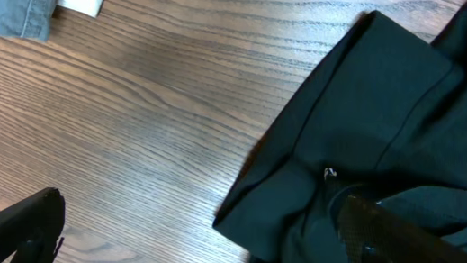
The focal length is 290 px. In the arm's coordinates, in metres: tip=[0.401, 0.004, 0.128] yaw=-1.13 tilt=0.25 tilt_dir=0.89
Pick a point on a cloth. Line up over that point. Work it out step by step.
Cloth: pixel (384, 119)
Where the gripper would land: (223, 106)
Offset right in the picture ≈ 0.115 m
Offset up in the picture ≈ -0.003 m
Picture right, in the arm's axes = (cos(yaw), sin(yaw)) = (cos(-1.13), sin(-1.13)) = (0.427, -0.904)
Picture up, in the arm's axes = (-sin(yaw), cos(yaw)) = (0.904, 0.427)
Move = offset right * picture right + offset up * picture up = 0.115 * (0.427, -0.904) + (-0.003) * (0.904, 0.427) = (0.046, -0.105) m
Goal = tip + move = (0.401, 0.004) + (0.046, -0.105) = (0.447, -0.101) m
Distance to move = sqrt(0.046^2 + (-0.105)^2) = 0.115 m
Lined up before moving (within 0.02 m)? 0.115 >= 0.02, so no
